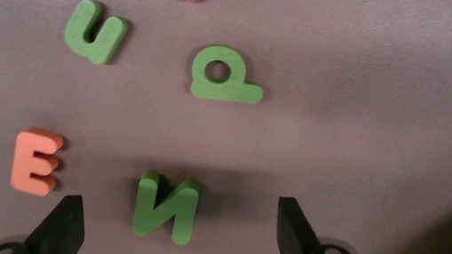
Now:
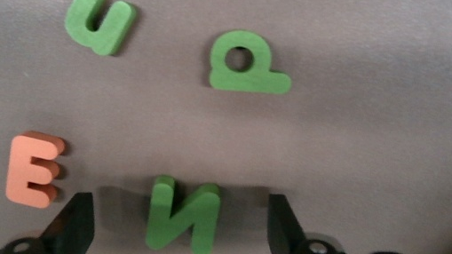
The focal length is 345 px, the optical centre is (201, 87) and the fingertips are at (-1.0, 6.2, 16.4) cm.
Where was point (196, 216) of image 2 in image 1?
[177, 208]
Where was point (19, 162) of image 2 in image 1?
[23, 156]
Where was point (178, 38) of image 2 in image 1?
[165, 50]
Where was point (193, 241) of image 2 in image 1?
[174, 229]
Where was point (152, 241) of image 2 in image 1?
[138, 228]
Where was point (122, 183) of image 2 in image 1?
[113, 176]
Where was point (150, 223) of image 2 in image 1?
[136, 213]
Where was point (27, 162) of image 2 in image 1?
[30, 156]
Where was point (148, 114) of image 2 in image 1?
[137, 116]
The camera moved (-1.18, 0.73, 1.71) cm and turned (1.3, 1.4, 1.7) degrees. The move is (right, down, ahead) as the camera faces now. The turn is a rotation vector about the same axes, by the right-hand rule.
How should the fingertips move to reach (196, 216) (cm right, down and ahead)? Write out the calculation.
In image 1: (177, 208)
Lens distortion: small
Without the rotation = (177, 208) rotated by (-1.3, -1.4, -1.7) degrees = (172, 218)
Disparity in x = 172 − 196 = -24 px
Pixels from centre = 172 − 201 = -29 px
Depth = (focal length × move right − pixels from centre × move ahead) ÷ disparity = (345 × (-1.18) − (-29) × 1.71) ÷ (-24) = (-407.1 − (-49.59)) ÷ (-24) = -357.51 ÷ (-24) = 14.9 cm
Right of the camera = (x − centre x) × depth ÷ focal length = (196 − 201) × 14.9 ÷ 345 = -0.2 cm
Down from the camera = (y − centre y) × depth ÷ focal length = (216 − 87) × 14.9 ÷ 345 = 5.6 cm
From the fingertips = (right, down, depth) − fingertips = (-0.2, 5.6, 14.9) − (-1.0, 6.2, 16.4) = (0.8, -0.6, -1.5) cm
Between the fingers? yes
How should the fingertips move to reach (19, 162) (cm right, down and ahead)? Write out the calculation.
In image 1: (23, 156)
Lens distortion: small
Without the rotation = (23, 156) rotated by (-1.3, -1.4, -1.7) degrees = (14, 171)
Disparity in y = 171 − 162 = 9 px, too small to triangulate
Depth ≈ 14.9 cm
Right of the camera = (x − centre x) × depth ÷ focal length = (19 − 201) × 14.9 ÷ 345 = -7.9 cm
Down from the camera = (y − centre y) × depth ÷ focal length = (162 − 87) × 14.9 ÷ 345 = 3.2 cm
From the fingertips = (right, down, depth) − fingertips = (-7.9, 3.2, 14.9) − (-1.0, 6.2, 16.4) = (-6.9, -3.0, -1.5) cm
Between the fingers? no
